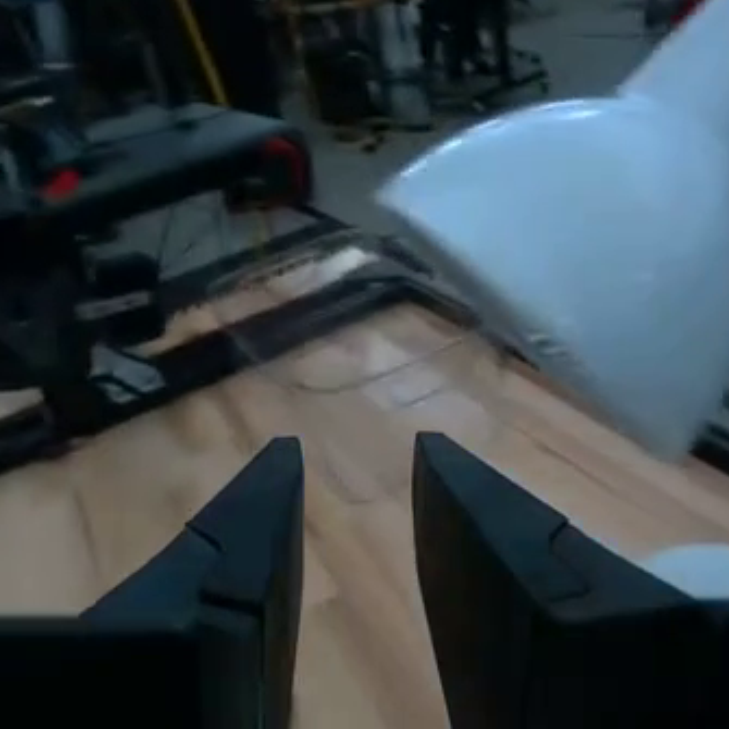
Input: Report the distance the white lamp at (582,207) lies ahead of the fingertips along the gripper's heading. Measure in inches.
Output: Approximately 4.1 inches.
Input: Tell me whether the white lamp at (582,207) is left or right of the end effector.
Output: Right, I think.
